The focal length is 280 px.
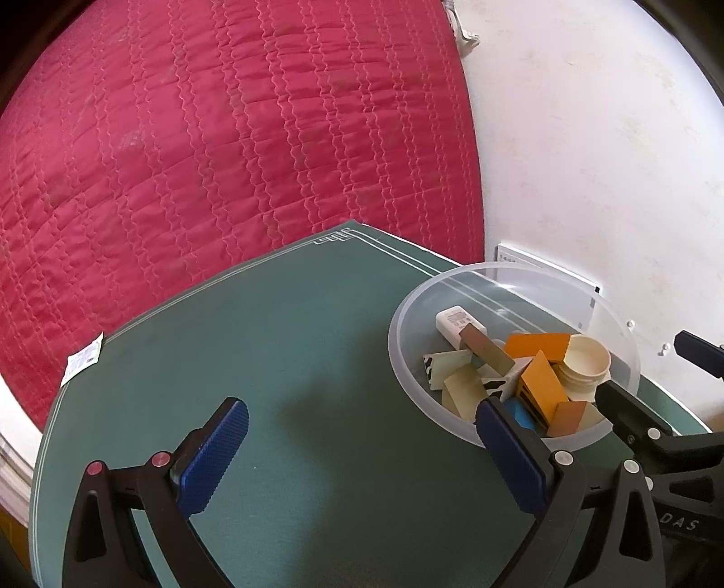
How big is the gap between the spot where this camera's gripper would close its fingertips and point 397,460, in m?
0.08

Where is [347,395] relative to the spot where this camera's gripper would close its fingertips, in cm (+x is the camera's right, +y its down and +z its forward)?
(-1.4, 2.9, 9.6)

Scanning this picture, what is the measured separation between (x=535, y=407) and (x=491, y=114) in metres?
0.87

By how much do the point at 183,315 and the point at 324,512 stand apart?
1.341 feet

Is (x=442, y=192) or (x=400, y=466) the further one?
(x=442, y=192)

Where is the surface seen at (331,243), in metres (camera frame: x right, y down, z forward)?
(-0.063, -0.142, 0.516)

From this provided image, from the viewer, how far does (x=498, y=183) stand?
0.75 meters

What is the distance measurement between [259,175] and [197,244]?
0.20 metres

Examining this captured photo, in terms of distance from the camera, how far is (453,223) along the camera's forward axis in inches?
31.27

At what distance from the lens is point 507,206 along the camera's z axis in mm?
772

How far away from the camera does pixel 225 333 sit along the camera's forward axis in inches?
13.30

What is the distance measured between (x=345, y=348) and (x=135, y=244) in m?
0.52

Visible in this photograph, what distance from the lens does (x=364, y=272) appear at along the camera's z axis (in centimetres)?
39.6

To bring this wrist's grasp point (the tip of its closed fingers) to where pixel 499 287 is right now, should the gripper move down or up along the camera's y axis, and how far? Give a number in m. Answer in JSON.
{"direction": "up", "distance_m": 0.070}

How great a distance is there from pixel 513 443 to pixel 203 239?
614 millimetres

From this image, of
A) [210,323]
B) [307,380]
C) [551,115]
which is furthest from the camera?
[551,115]

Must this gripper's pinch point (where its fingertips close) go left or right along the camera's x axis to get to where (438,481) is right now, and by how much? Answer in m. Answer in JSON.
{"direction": "right", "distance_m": 0.048}

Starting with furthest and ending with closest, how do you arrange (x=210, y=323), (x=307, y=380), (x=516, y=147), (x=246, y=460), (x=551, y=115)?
1. (x=516, y=147)
2. (x=551, y=115)
3. (x=210, y=323)
4. (x=307, y=380)
5. (x=246, y=460)

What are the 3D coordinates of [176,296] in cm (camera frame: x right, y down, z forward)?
(-38.6, -4.4, 48.0)

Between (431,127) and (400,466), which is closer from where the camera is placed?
(400,466)

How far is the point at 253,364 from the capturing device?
0.913 feet

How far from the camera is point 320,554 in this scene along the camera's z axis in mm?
123

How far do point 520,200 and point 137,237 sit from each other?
1.02m

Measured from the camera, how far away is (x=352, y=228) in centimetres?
56.7

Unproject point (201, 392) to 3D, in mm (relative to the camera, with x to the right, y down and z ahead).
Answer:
(-175, 80, 254)

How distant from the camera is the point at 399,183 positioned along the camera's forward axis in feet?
2.17

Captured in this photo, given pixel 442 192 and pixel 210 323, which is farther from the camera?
pixel 442 192
